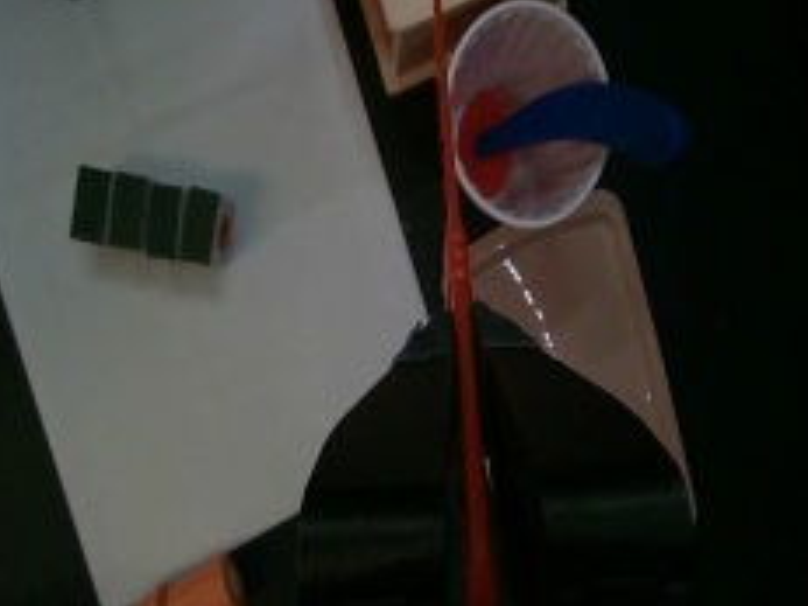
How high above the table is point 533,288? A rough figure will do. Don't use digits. Zero centimetres.
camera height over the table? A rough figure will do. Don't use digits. Forty-two centimetres.
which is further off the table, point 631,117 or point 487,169 Point 631,117.
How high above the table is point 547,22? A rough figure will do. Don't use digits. Ten centimetres.
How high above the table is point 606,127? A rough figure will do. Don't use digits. Twelve centimetres.
